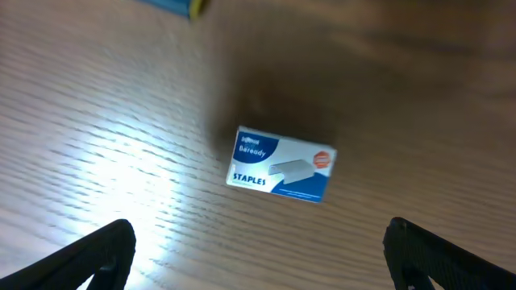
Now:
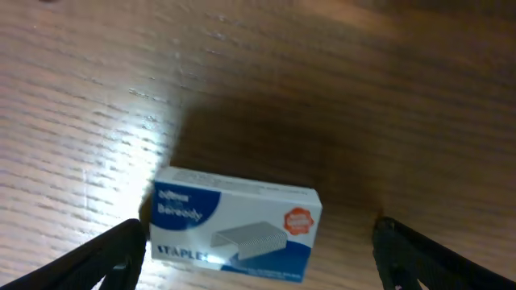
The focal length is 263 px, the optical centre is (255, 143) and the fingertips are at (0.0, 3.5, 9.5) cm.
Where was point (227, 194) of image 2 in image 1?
[282, 141]
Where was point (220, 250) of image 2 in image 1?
[273, 178]
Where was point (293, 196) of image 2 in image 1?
[318, 145]
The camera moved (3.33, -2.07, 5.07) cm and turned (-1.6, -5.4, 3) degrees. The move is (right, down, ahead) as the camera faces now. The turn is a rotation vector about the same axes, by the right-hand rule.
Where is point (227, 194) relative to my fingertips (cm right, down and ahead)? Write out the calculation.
Same point in image 1: (282, 141)
Lens distortion: small
Without the rotation = (282, 141) rotated by (1.6, 5.4, -3) degrees = (307, 131)
Disparity in x = 307 - 227 = 80 px
Pixels from centre = 307 - 255 = 52 px
Depth = (focal length * move right - pixels from centre * move ahead) / disparity = (263 * 3.33 - 52 * 5.07) / 80 = (875.79 - 263.64) / 80 = 612.15 / 80 = 7.7 cm
Right of the camera = (x - centre x) * depth / focal length = (227 - 255) * 7.7 / 263 = -0.8 cm
Down from the camera = (y - centre y) * depth / focal length = (194 - 143) * 7.7 / 263 = 1.5 cm
Offset = (right, down, depth) - fingertips = (-0.8, 1.5, 7.7) - (0.0, 3.5, 9.5) = (-0.8, -2.0, -1.8) cm
Would the fingertips close on that exact spot? no
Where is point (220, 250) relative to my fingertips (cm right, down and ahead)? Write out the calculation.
Same point in image 1: (273, 178)
Lens distortion: small
Without the rotation = (273, 178) rotated by (1.6, 5.4, -3) degrees = (300, 169)
Disparity in y = 169 - 250 = -81 px
Pixels from centre = 169 - 143 = 26 px
Depth = (focal length * move down - pixels from centre * move ahead) / disparity = (263 * (-2.07) - 26 * 5.07) / (-81) = (-544.41 - 131.82) / (-81) = -676.23 / (-81) = 8.3 cm
Right of the camera = (x - centre x) * depth / focal length = (220 - 255) * 8.3 / 263 = -1.1 cm
Down from the camera = (y - centre y) * depth / focal length = (250 - 143) * 8.3 / 263 = 3.4 cm
Offset = (right, down, depth) - fingertips = (-1.1, 3.4, 8.3) - (0.0, 3.5, 9.5) = (-1.1, -0.1, -1.2) cm
Would the fingertips close on that exact spot? yes
